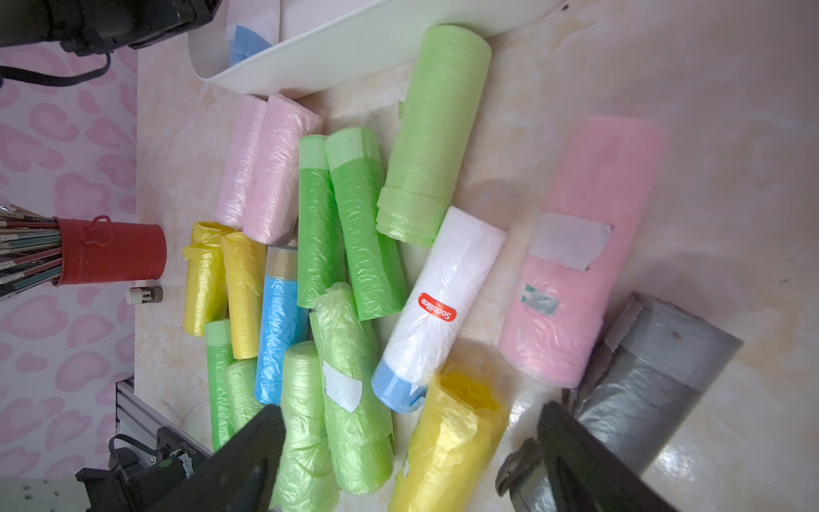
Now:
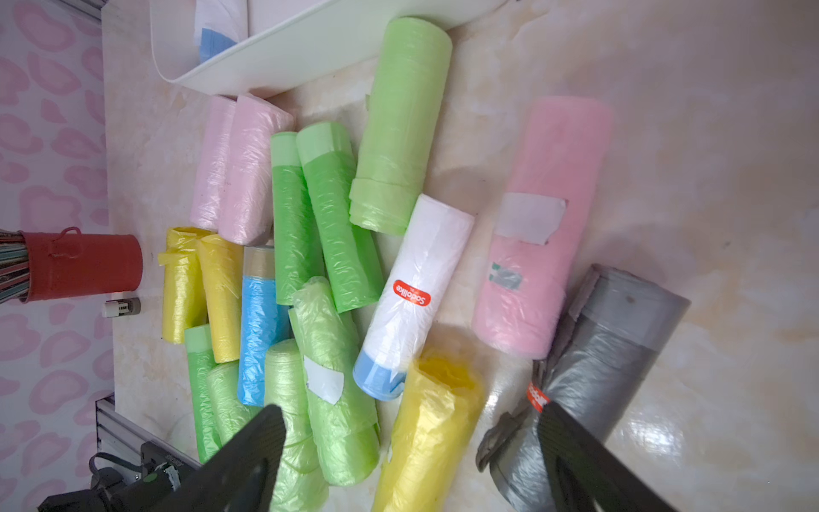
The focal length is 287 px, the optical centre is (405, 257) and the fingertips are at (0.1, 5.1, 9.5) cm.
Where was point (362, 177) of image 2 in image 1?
[391, 186]
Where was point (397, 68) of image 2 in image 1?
[434, 77]
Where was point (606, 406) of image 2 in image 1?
[642, 444]
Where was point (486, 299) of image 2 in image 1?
[517, 321]
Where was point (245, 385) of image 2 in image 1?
[262, 384]
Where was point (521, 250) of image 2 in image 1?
[558, 274]
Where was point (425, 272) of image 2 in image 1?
[453, 287]
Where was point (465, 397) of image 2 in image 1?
[488, 418]
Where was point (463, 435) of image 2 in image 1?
[484, 457]
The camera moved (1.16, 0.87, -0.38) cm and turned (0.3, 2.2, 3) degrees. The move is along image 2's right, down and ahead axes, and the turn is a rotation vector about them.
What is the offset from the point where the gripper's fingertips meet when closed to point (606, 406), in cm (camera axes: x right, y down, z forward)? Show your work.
In image 1: (642, 444)
Lens distortion: small
With the camera's turn undone = (642, 444) rotated by (-0.3, -2.2, -3) degrees = (634, 428)
Parallax in x = 634 - 606 = 28 px
Pixels from centre = 634 - 405 = 229 px
Depth = (focal length · move right - pixels from centre · move ahead) / parallax = (287 · 1.16 - 229 · (-0.38)) / 28 = (332.92 - (-87.02)) / 28 = 419.94 / 28 = 15.0 cm
Right of the camera ≈ 10.5 cm
Down from the camera ≈ 7.3 cm
Offset = (right, down, depth) - fingertips = (10.5, 7.3, 15.0) - (0.1, 5.1, 9.5) = (10.4, 2.2, 5.5) cm
Between the fingers? no
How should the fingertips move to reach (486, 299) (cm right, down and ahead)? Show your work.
In image 1: (517, 321)
Lens distortion: small
With the camera's turn undone = (517, 321) rotated by (-0.3, -2.2, -3) degrees = (508, 316)
Parallax in x = 508 - 486 = 22 px
Pixels from centre = 508 - 405 = 103 px
Depth = (focal length · move right - pixels from centre · move ahead) / parallax = (287 · 1.16 - 103 · (-0.38)) / 22 = (332.92 - (-39.14)) / 22 = 372.06 / 22 = 16.9 cm
Right of the camera ≈ 4.7 cm
Down from the camera ≈ 2.3 cm
Offset = (right, down, depth) - fingertips = (4.7, 2.3, 16.9) - (0.1, 5.1, 9.5) = (4.6, -2.8, 7.4) cm
Between the fingers? no
